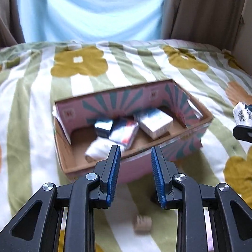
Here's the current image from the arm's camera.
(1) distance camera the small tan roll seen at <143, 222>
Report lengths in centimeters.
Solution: About 23.4 centimeters
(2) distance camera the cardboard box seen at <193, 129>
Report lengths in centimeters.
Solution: About 26.4 centimeters
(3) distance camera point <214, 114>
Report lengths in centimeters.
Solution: About 44.1 centimeters
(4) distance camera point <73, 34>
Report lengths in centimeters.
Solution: About 84.9 centimeters
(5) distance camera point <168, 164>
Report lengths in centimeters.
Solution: About 9.6 centimeters
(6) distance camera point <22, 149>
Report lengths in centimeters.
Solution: About 29.1 centimeters
